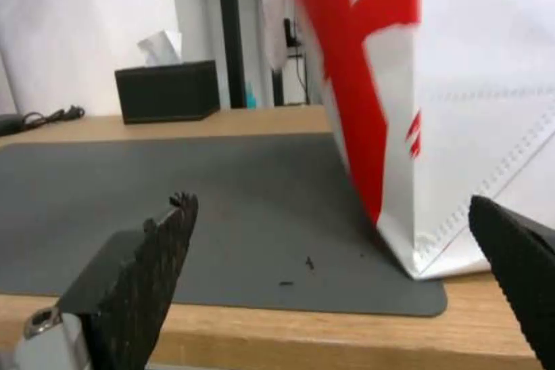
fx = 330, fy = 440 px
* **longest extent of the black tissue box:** 22.8 centimeters
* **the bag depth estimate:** 20.9 centimeters
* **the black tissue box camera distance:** 75.3 centimeters
